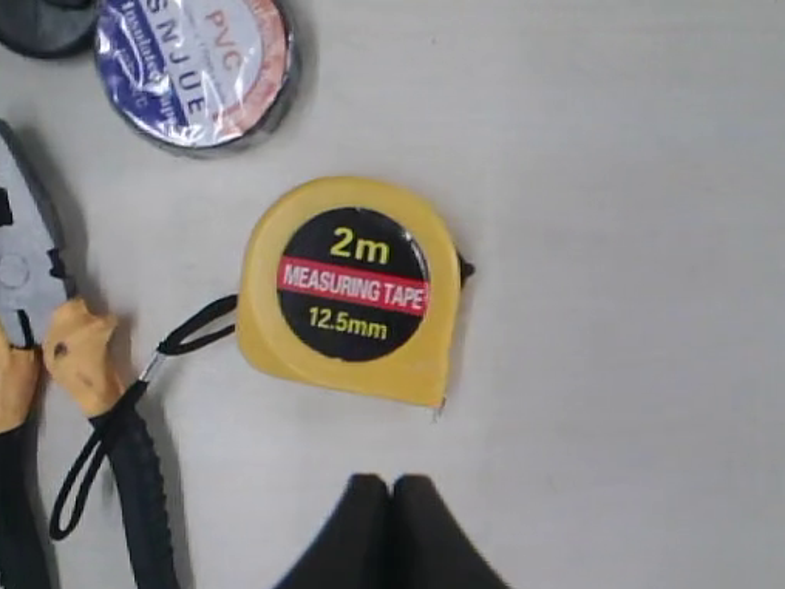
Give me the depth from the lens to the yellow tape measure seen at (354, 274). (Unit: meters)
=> It's about 0.197 meters away.
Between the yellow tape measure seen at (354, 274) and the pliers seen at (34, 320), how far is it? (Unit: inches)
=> I'd say 3.6 inches.
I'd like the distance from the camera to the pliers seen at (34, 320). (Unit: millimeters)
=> Maybe 212 millimeters.
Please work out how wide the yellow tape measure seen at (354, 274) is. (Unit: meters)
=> Looks like 0.056 meters.
